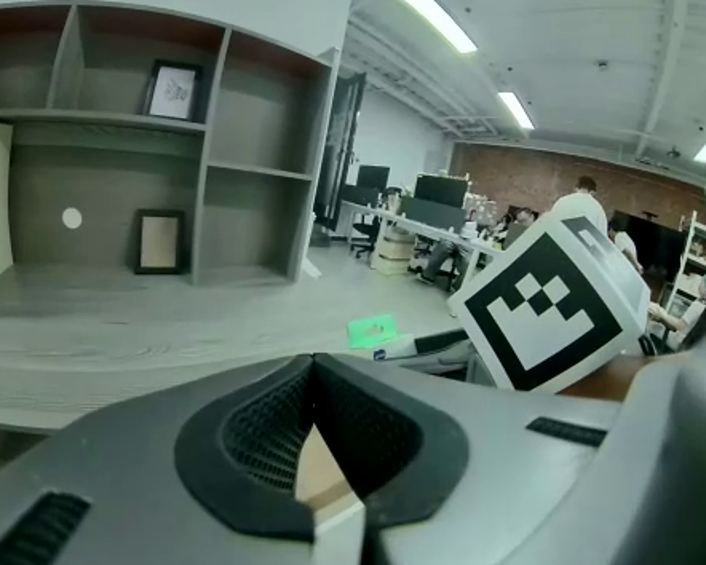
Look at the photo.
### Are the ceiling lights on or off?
The ceiling lights are on.

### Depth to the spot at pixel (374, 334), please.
0.247m

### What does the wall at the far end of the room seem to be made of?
The far wall seems to be made of brick.

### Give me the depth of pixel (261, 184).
0.568m

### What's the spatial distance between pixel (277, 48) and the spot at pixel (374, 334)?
0.570m

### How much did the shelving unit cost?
Can't tell from the photo.

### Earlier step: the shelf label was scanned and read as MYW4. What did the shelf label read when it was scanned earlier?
The shelf label read MYW4.

